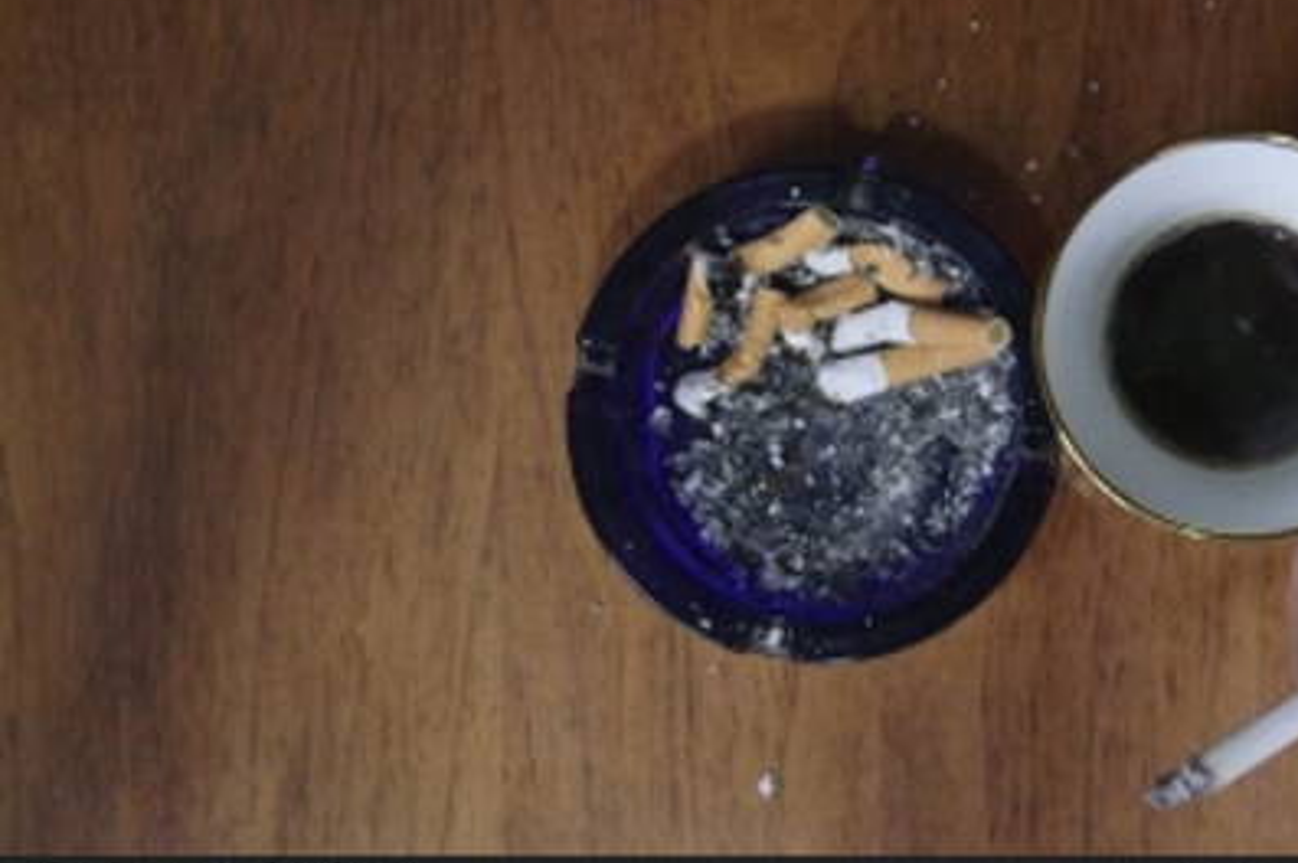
The actual distance between the cigarette butt with orange filter at (900,367) and pixel (613,612) is close to seven centimetres.
The estimated depth of the cigarette butt with orange filter at (900,367) from the camera is fifty-three centimetres.
The segment joining the black coffee at (1234,341) and the blue glass ashtray at (655,436) has a length of eleven centimetres.
In this image, the depth of the blue glass ashtray at (655,436) is roughly fifty-three centimetres.
